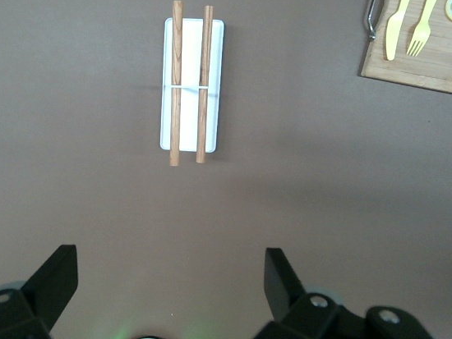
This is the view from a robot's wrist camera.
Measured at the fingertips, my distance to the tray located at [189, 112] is 0.433 m.
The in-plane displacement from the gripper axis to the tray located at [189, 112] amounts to 0.006 m right and 0.085 m up.
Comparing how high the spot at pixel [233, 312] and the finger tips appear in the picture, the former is lower.
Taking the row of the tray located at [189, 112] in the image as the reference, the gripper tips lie below it.
